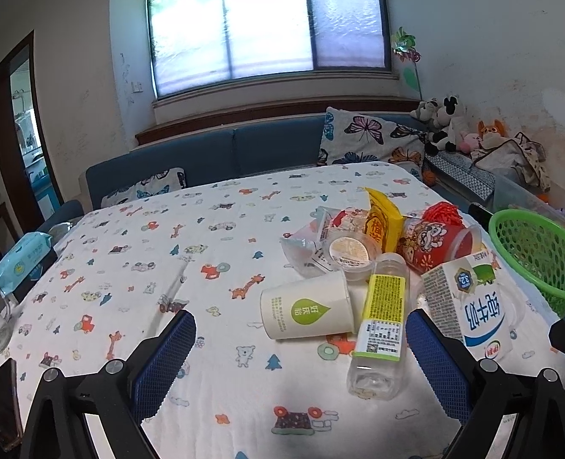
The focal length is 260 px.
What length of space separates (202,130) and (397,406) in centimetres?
163.7

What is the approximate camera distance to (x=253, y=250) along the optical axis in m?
0.402

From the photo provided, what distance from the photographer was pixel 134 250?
17.82 inches

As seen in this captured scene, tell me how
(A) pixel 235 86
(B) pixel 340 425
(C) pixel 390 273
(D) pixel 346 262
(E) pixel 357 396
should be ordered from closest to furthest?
(B) pixel 340 425 < (E) pixel 357 396 < (C) pixel 390 273 < (D) pixel 346 262 < (A) pixel 235 86

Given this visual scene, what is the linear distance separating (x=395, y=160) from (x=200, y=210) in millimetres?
1071

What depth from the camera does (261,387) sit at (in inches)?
8.27

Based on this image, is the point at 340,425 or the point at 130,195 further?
the point at 130,195

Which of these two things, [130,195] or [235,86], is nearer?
[130,195]

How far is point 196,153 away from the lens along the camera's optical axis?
1364 millimetres

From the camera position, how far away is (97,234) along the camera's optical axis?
1.759ft

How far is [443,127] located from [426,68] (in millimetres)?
556

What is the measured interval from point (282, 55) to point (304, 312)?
216.3cm

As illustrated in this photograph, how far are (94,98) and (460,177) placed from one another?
2214 millimetres

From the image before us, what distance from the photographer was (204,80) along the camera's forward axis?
1836 millimetres

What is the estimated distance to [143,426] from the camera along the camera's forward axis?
170mm

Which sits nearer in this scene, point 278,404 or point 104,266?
point 278,404

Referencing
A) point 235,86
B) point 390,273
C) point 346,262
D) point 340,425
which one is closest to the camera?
point 340,425

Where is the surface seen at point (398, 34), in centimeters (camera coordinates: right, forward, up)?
(69.2, 116.0, 122.6)

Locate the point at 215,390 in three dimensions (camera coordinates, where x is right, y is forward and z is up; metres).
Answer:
(-0.067, 0.209, -0.153)

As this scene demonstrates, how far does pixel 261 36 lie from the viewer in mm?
1688

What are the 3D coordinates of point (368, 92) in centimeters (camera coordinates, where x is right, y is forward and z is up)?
(69.6, 186.8, 114.4)

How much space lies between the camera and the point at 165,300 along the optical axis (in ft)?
1.041

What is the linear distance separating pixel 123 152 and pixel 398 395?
1.833 metres
